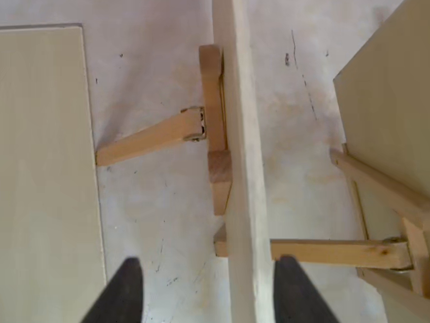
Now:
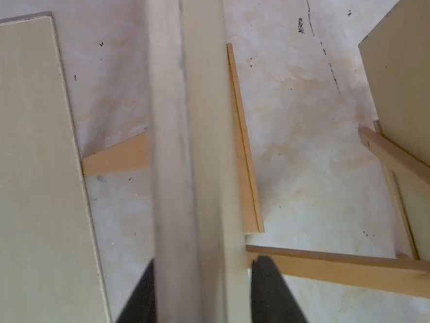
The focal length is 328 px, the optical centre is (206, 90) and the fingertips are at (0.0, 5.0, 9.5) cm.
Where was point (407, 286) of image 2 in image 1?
[360, 258]
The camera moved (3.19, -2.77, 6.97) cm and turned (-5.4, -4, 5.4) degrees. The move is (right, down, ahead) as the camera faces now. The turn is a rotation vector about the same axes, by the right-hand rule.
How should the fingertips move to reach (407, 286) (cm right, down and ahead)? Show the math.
In image 1: (360, 258)
Lens distortion: small
With the camera's turn undone = (360, 258) rotated by (5.4, 4, -5.4) degrees = (396, 210)
Shift in y = 210 − 286 = -76 px
Pixels from centre = 210 − 90 = 120 px
Depth = (focal length × move down − pixels from centre × move ahead) / shift = (328 × (-2.77) − 120 × 6.97) / (-76) = (-908.56 − 836.4) / (-76) = -1744.96 / (-76) = 23.0 cm
Right of the camera ≈ 14.1 cm
Down from the camera ≈ 12.9 cm
From the fingertips = (right, down, depth) − fingertips = (14.1, 12.9, 23.0) − (0.0, 5.0, 9.5) = (14.1, 7.9, 13.5) cm
Between the fingers? no
